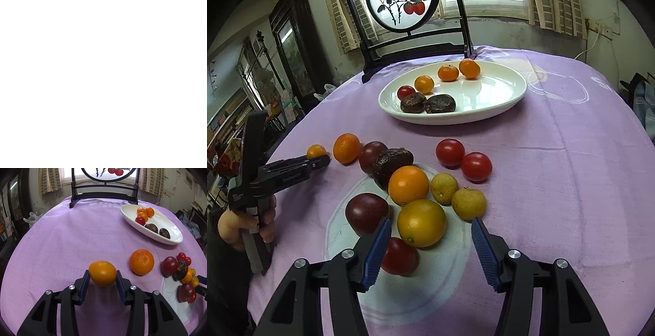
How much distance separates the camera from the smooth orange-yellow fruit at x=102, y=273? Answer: Approximately 95mm.
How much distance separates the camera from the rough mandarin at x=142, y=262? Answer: Approximately 110mm.
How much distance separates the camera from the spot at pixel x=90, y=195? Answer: Approximately 349mm.
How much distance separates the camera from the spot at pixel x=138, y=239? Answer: Approximately 184mm.
